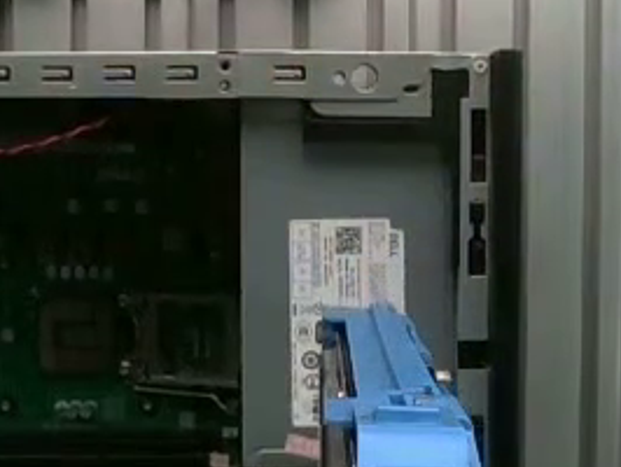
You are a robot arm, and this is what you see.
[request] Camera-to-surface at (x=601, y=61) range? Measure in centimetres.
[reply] 49.8 cm
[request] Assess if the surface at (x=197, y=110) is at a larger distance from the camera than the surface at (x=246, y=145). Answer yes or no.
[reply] yes
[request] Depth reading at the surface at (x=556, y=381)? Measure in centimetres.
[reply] 51.1 cm
